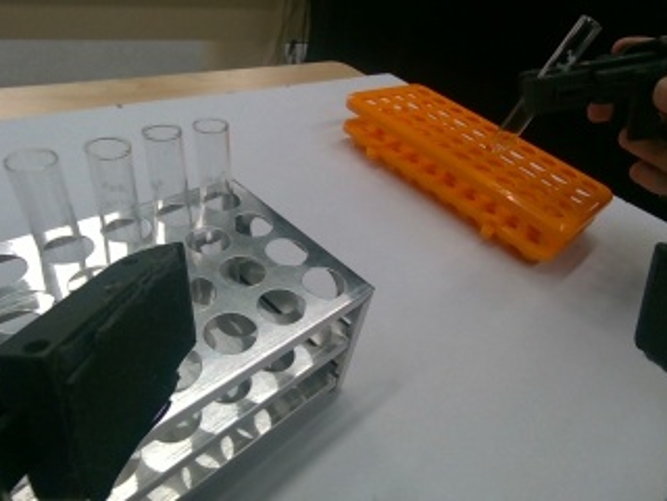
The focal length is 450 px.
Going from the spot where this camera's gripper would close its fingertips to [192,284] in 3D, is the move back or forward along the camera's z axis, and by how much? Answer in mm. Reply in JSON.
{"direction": "forward", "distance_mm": 70}

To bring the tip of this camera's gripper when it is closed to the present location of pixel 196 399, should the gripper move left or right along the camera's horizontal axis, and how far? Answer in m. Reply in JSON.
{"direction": "left", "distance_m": 0.060}

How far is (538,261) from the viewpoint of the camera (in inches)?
14.60

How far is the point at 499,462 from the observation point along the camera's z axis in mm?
225

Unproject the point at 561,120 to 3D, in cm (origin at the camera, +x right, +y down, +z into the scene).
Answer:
(54.6, -31.2, 104.1)

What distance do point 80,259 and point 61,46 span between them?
157.9 cm

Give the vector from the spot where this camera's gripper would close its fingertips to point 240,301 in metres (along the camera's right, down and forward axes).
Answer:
(-0.053, 0.017, 0.065)

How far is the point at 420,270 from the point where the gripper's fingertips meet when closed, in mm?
226

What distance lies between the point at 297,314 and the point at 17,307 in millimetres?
93

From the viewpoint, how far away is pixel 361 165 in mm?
435

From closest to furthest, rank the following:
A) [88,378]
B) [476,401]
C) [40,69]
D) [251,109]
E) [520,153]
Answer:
[88,378]
[476,401]
[520,153]
[251,109]
[40,69]

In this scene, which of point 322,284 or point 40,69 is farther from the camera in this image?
point 40,69

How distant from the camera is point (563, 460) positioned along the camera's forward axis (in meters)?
0.23

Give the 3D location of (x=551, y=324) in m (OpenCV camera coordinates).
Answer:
(0.156, 0.053, 0.313)

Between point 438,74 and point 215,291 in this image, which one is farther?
point 438,74

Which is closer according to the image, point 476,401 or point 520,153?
point 476,401

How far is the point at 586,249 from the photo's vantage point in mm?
400

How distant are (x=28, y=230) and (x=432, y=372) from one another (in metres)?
0.26

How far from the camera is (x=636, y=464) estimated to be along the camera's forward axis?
0.24 meters

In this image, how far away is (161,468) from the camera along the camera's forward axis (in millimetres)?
154

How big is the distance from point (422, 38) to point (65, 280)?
134.2 centimetres

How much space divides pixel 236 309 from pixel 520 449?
0.17 meters

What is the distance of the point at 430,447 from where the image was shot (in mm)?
225

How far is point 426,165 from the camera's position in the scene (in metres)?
0.41

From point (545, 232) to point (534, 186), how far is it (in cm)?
5.4

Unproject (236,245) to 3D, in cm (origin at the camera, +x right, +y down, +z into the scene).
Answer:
(-4.2, -0.2, 20.0)

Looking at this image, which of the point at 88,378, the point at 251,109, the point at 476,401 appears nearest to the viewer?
the point at 88,378
